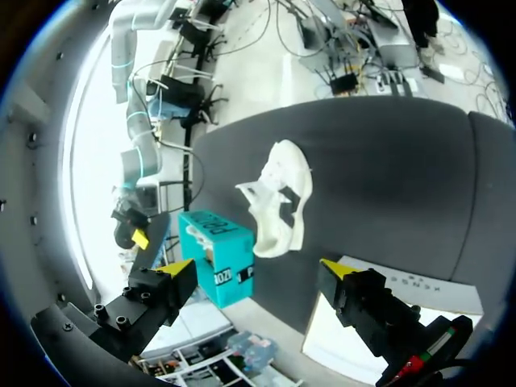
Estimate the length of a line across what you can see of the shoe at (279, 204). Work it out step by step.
Actual span ≈ 23.8 cm
Edge pixels: (268, 159), (292, 250)
Apparent span = √((292 - 268)² + (250 - 159)²) = 94 px
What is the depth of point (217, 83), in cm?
219.4
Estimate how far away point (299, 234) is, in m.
0.423
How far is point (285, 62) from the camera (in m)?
1.221
